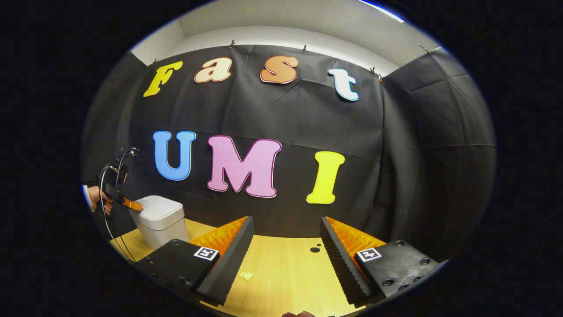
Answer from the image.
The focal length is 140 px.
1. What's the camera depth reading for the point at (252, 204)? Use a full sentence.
The range from the camera to the point at (252, 204) is 73.2 cm.
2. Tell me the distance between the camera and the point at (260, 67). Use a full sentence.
From where the picture was taken, the point at (260, 67) is about 66.6 cm away.
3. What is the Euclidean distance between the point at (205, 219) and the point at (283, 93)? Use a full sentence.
Measured in 3D, the distance from the point at (205, 219) to the point at (283, 93) is 95.0 cm.
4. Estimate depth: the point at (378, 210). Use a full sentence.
Relative to the camera, the point at (378, 210) sits at a depth of 80.4 cm.
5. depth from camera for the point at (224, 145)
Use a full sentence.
The distance between the lens and the point at (224, 145) is 68.2 cm.
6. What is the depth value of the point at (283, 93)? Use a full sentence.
Seen from the camera, the point at (283, 93) lies at a depth of 69.8 cm.
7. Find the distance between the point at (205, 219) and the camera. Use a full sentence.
The depth at the point at (205, 219) is 70.1 cm.
